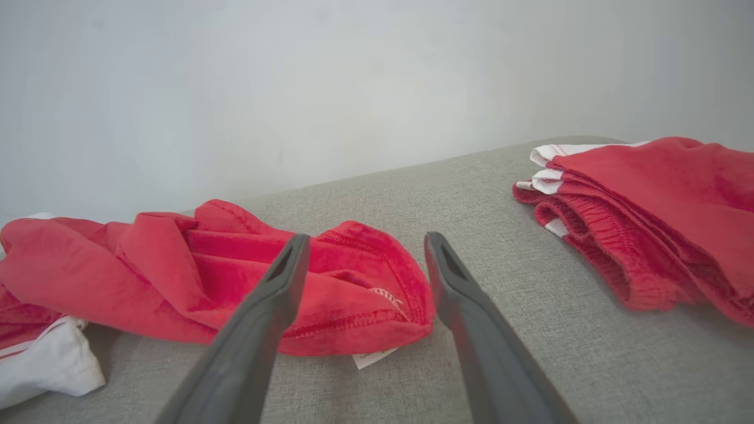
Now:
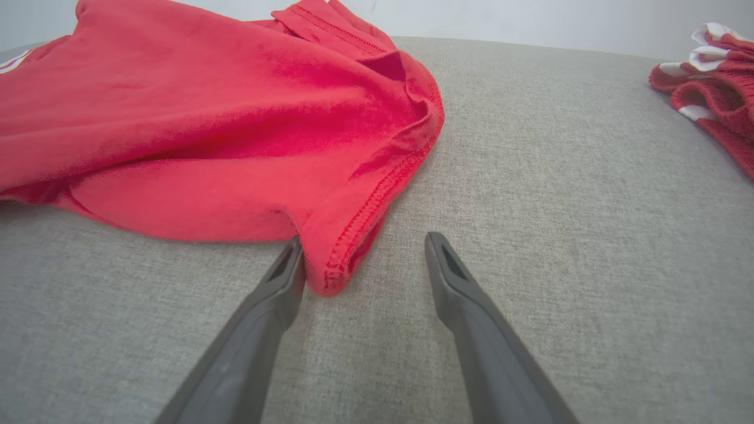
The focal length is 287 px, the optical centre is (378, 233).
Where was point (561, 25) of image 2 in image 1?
[444, 131]
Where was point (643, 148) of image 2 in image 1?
[512, 298]
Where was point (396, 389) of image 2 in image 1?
out of view
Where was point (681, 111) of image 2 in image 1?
[547, 227]
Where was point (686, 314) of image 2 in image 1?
out of view
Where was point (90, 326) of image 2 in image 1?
out of view
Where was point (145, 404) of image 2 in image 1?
out of view
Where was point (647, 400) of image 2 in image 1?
out of view
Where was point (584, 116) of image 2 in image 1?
hidden
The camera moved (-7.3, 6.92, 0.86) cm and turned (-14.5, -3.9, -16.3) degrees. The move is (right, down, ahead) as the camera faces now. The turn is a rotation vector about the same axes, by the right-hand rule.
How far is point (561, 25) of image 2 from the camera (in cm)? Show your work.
Same point in image 1: (444, 131)
Lens distortion: too large to triangulate
Depth by eye ≈ 43.8 cm
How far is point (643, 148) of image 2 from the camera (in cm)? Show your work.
Same point in image 1: (512, 298)
Lens distortion: too large to triangulate
Depth by eye ≈ 16.4 cm
